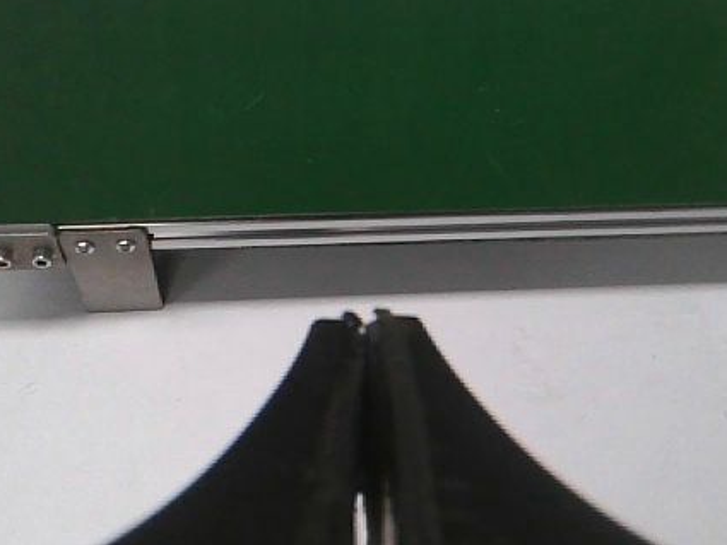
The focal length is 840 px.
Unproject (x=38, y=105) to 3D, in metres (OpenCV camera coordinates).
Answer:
(-0.138, -0.071, 0.352)

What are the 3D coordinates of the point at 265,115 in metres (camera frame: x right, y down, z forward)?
(-0.043, -0.068, 0.360)

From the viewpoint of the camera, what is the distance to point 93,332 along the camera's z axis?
38.2cm

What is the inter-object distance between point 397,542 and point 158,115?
30.6cm

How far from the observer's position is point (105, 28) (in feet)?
1.234

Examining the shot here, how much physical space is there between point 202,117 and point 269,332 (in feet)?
0.338

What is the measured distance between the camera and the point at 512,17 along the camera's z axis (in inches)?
15.80

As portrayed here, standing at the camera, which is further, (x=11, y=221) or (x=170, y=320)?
(x=170, y=320)

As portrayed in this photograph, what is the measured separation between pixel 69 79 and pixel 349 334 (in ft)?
0.955

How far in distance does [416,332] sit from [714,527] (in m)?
0.304

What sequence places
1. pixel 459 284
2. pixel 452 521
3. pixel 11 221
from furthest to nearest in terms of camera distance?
pixel 459 284
pixel 11 221
pixel 452 521

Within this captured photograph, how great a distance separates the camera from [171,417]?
0.367 meters

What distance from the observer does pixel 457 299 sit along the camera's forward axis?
40.6cm

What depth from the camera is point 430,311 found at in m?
0.402

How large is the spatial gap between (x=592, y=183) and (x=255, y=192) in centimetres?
14.3

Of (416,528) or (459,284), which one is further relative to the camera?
(459,284)

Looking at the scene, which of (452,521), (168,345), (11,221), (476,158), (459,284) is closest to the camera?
(452,521)

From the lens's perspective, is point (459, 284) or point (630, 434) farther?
point (459, 284)

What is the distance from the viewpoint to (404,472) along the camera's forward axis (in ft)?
0.270

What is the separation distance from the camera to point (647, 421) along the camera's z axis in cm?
38.4

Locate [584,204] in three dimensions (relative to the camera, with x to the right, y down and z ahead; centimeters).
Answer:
(9.3, -2.9, 35.2)

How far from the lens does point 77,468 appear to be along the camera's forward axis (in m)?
0.354

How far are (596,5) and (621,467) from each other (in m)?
0.219
